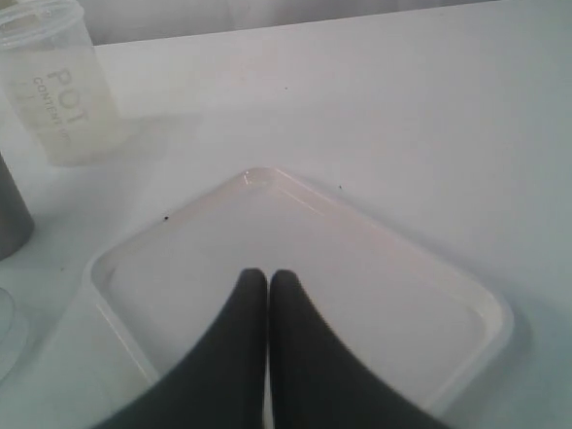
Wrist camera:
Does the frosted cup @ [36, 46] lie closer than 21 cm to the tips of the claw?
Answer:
No.
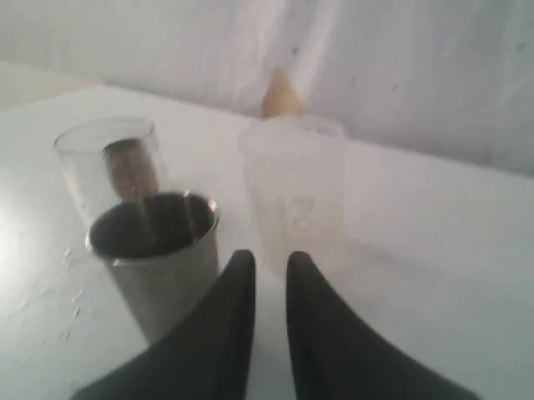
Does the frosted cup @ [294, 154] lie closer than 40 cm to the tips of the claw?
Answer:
Yes.
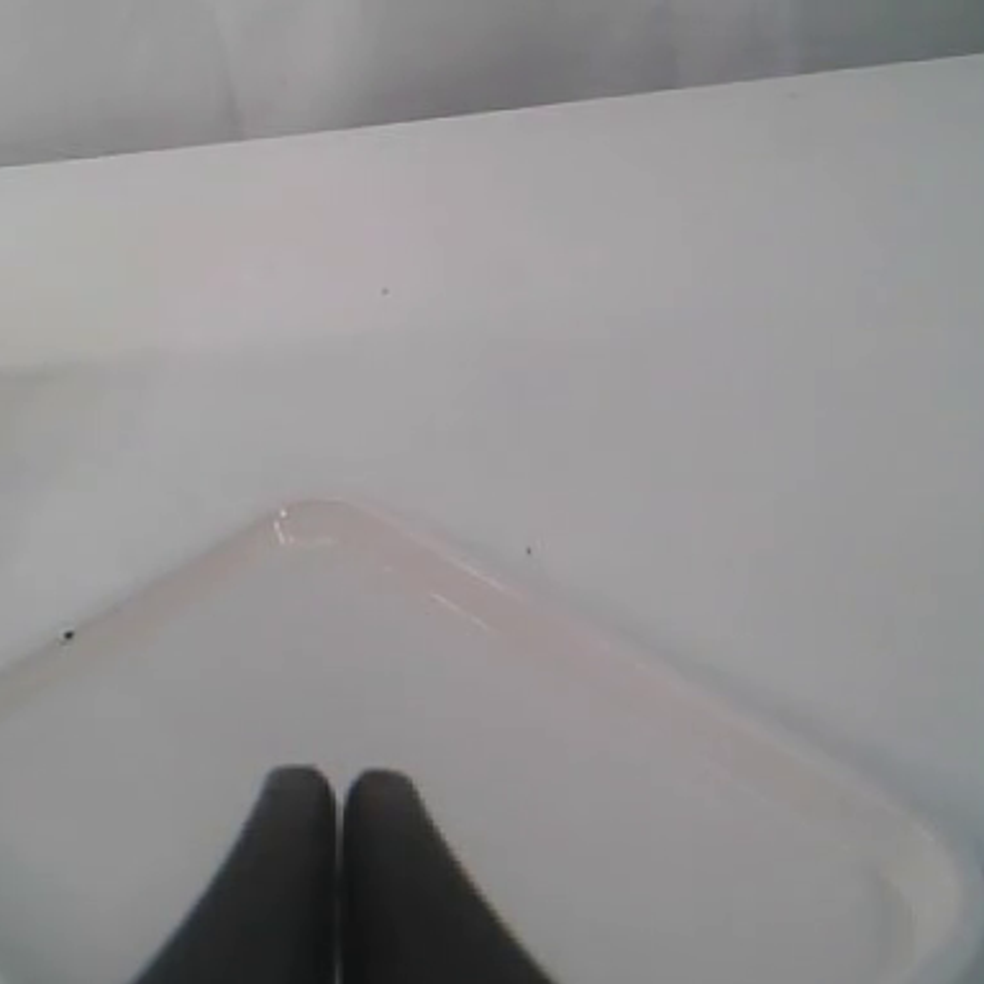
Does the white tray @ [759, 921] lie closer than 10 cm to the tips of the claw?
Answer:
No.
